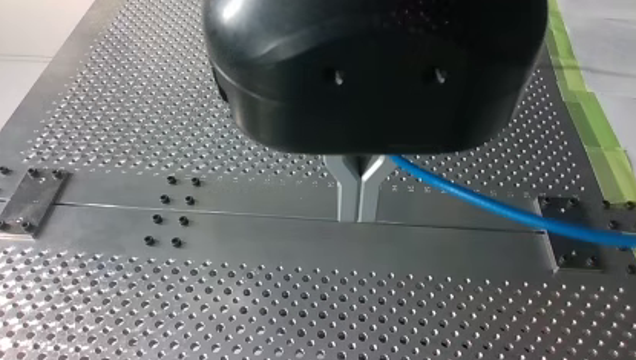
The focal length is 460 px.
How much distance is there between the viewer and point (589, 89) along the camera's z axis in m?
0.71

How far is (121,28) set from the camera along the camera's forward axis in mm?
803

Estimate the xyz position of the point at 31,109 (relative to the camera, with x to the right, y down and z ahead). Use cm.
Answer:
(-40.3, -9.9, 66.4)

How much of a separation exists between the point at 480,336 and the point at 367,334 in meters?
0.11

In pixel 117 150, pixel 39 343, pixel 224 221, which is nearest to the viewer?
pixel 39 343

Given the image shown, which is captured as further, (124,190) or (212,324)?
(124,190)

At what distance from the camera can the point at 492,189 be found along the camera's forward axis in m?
0.57

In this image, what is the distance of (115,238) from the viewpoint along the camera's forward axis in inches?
20.58

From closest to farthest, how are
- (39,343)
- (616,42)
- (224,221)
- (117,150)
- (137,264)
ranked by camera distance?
1. (39,343)
2. (137,264)
3. (224,221)
4. (117,150)
5. (616,42)

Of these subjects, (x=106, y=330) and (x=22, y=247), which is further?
(x=22, y=247)

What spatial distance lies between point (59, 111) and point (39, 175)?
127 mm

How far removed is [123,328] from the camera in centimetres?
45.4

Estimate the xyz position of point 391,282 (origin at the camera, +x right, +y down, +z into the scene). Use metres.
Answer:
(0.078, 0.108, 0.488)

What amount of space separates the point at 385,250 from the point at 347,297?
0.242 ft

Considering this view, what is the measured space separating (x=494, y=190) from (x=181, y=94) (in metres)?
0.46

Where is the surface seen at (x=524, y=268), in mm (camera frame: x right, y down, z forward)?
(223, 96, 500)

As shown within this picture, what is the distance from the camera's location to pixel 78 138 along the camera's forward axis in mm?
628

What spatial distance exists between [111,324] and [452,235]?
0.37 meters

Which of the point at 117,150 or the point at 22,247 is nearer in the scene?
the point at 22,247

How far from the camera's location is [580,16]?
2.793ft

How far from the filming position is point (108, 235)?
52.6cm

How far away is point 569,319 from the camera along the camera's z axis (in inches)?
18.13

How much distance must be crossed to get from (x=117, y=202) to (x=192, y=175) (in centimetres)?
9.2
